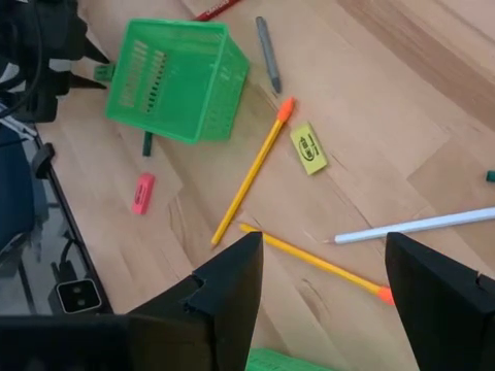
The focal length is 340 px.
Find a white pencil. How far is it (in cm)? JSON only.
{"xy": [454, 218], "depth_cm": 24.7}
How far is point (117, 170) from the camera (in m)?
0.447
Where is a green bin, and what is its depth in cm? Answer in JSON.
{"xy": [175, 79], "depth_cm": 40.3}
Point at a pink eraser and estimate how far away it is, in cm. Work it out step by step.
Location: (142, 193)
Edges: (138, 213), (148, 173)
Span in the image = sqrt((148 - 138)^2 + (213 - 173)^2) = 41 px
Physical span ≈ 5.1 cm
Depth = focal length * physical span / span in the image = 340 * 5.1 / 41 = 42.3 cm
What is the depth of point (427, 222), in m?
0.256
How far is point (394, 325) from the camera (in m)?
0.265
